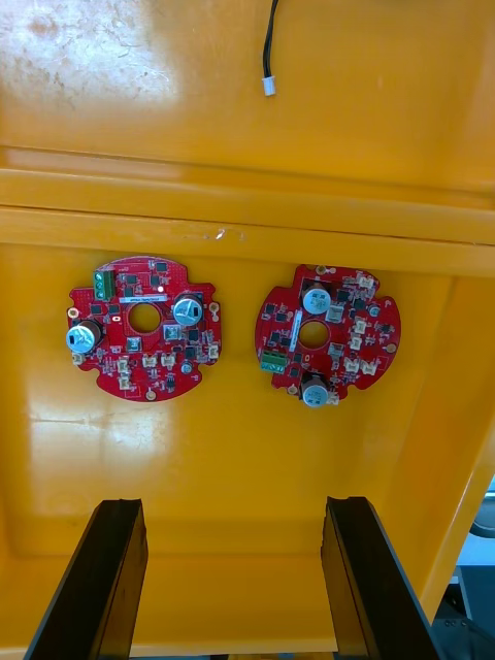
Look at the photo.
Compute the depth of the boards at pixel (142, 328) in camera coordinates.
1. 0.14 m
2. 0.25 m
2
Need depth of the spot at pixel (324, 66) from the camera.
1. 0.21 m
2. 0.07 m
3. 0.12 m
1
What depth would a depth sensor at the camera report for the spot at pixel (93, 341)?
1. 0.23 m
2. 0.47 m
1
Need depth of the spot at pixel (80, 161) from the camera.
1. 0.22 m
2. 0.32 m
1
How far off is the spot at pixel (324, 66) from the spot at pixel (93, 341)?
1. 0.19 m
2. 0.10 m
1
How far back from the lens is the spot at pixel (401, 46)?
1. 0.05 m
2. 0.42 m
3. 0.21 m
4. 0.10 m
3
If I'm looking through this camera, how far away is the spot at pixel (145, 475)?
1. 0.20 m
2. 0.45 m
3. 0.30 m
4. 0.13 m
3
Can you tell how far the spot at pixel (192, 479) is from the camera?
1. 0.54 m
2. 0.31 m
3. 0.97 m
2
